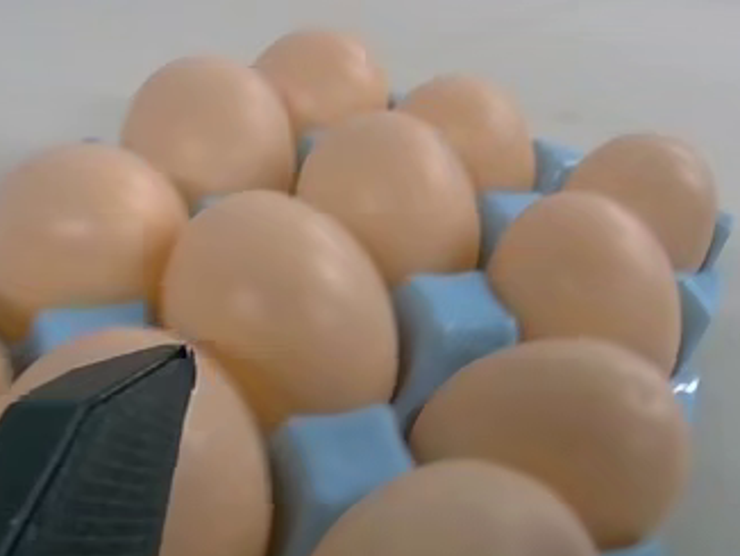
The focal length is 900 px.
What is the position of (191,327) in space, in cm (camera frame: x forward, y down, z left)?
(15.7, 0.9, 3.1)

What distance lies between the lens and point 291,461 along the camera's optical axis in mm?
139

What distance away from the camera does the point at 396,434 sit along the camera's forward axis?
149 millimetres

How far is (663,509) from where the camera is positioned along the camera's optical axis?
0.472 feet

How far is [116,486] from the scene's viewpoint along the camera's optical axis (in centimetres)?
8.0

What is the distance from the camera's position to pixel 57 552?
0.068 m

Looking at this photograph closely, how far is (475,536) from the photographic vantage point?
0.106 metres

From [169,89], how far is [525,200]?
8.9 centimetres

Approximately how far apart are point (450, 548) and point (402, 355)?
0.231 feet

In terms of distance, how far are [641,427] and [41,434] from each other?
9.9cm

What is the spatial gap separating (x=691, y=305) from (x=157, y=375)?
0.512 feet

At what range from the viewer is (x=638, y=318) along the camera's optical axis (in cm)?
18.6

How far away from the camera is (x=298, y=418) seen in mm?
147

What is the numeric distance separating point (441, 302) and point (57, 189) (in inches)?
2.98

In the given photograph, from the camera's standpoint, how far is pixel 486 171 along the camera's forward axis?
0.759 ft

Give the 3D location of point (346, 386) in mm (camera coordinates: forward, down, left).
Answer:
(153, 19, 4)

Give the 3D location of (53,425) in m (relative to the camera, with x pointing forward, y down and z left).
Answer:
(0.075, 0.012, 0.026)
